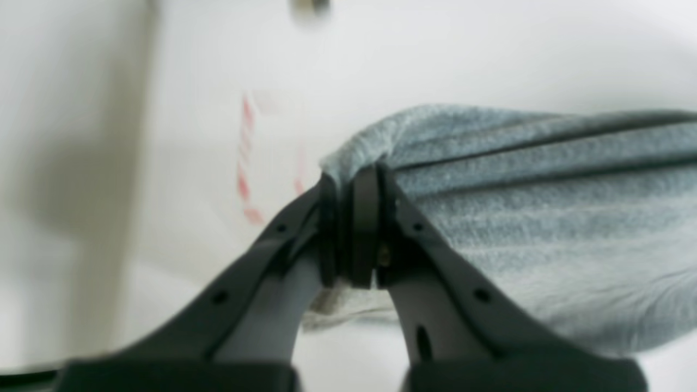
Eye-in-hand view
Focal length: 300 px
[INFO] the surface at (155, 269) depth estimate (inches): 16
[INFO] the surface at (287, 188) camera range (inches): 16
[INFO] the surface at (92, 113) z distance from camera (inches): 18
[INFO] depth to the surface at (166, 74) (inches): 20
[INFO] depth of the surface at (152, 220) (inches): 17
